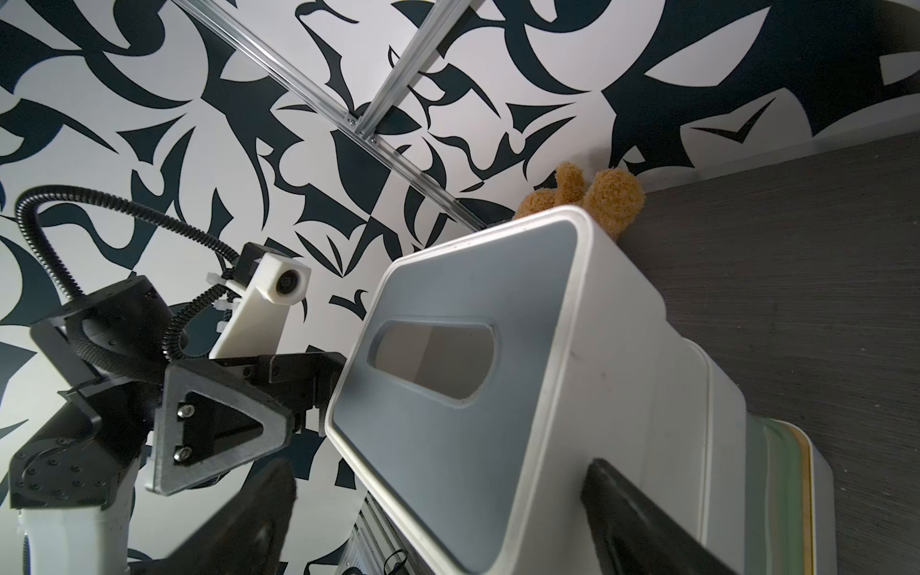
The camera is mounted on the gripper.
### how much further does the gripper need to advance to be level with the brown teddy bear
(Unit: millimeters)
around 348 mm

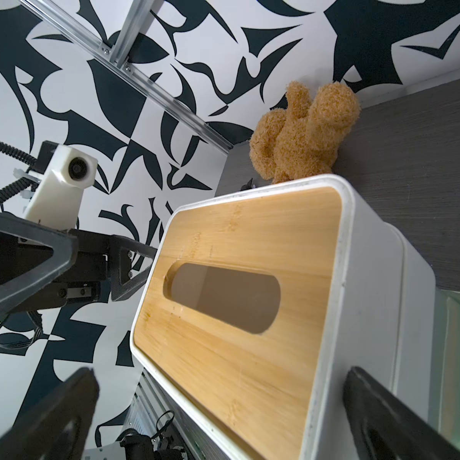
### how much further does the gripper need to advance to be level with the bamboo-lidded box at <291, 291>
(Unit: millimeters)
around 32 mm

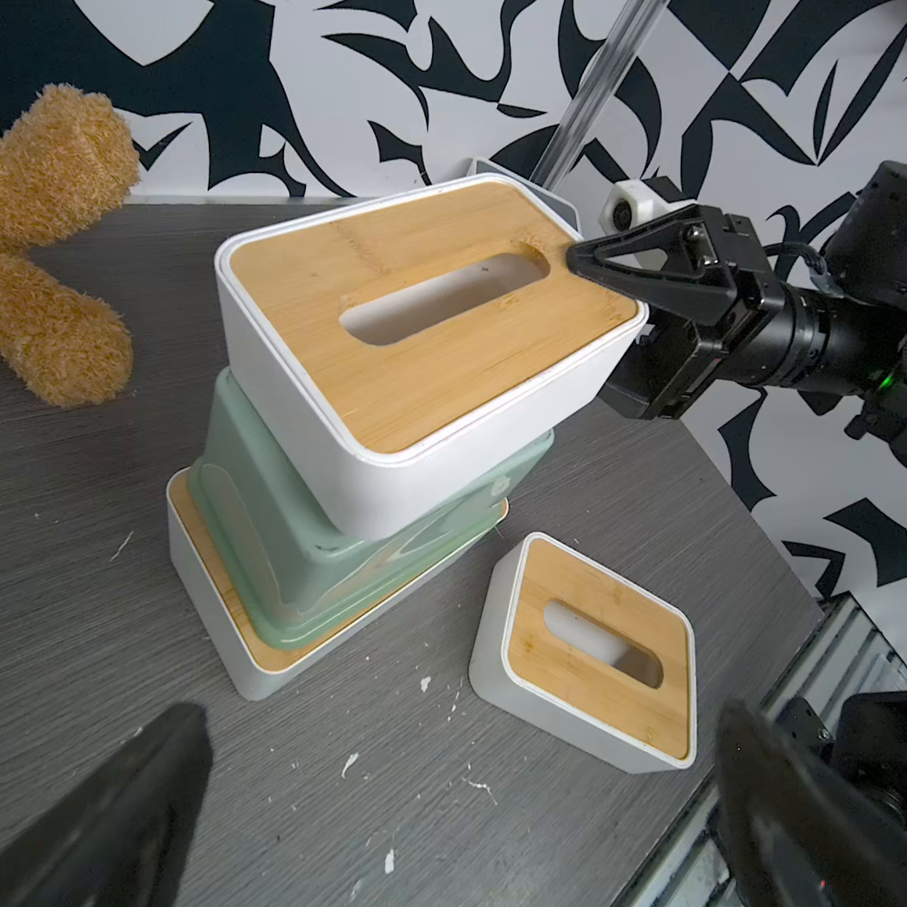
### how much further does the gripper need to advance to be level with the top box at <421, 336>
(Unit: millimeters)
around 155 mm

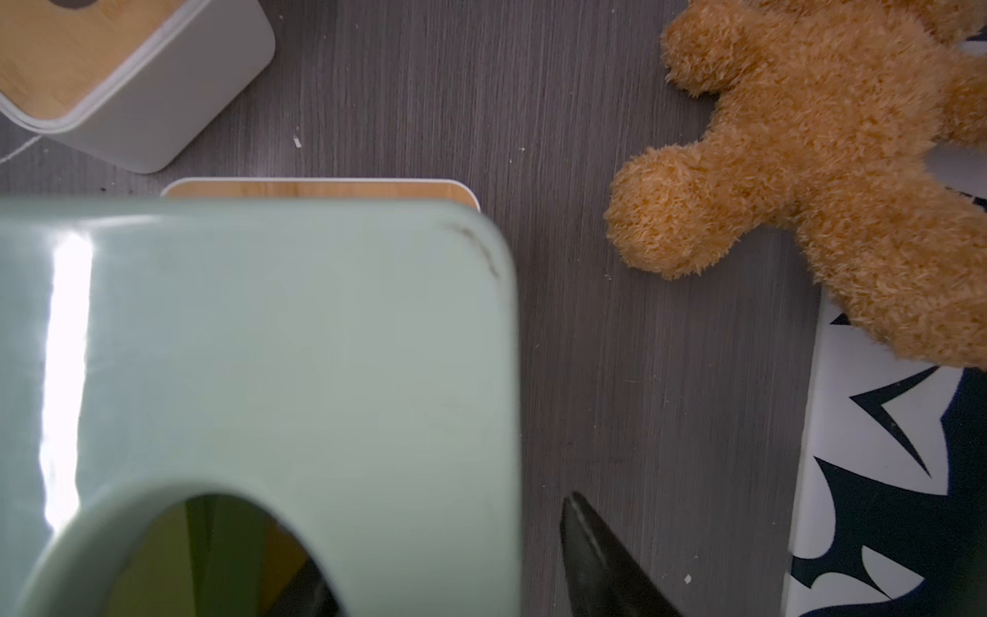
### how much further does the gripper need to advance to be level with the bamboo-lidded box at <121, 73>
(Unit: millimeters)
around 122 mm

